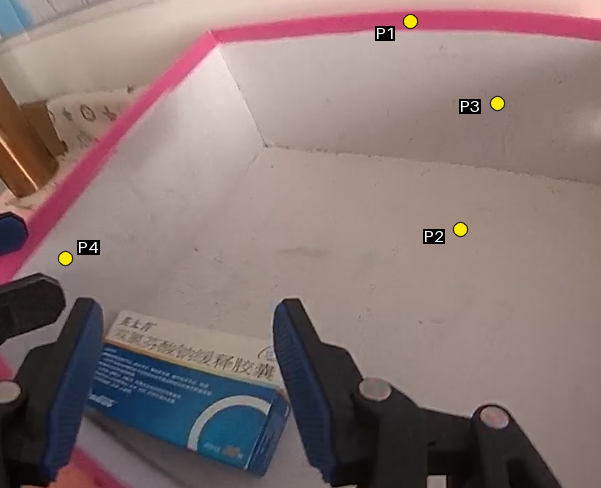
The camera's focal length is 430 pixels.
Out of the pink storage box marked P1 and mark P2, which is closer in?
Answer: the pink storage box marked P1
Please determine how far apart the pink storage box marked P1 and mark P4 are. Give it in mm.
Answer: 220 mm
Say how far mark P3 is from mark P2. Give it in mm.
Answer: 74 mm
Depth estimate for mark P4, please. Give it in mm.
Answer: 191 mm
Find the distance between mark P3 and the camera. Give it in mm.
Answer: 218 mm
